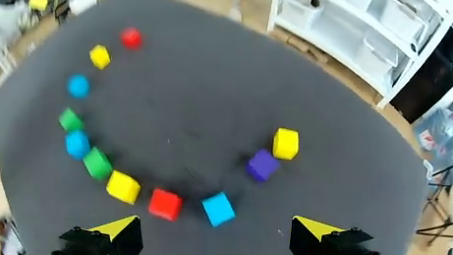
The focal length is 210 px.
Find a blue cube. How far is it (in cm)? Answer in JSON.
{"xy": [218, 210], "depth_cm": 24.4}
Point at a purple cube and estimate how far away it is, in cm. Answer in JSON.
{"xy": [262, 165], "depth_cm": 27.0}
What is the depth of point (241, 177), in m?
0.293
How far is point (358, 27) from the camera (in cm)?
132.2
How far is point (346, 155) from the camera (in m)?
0.312
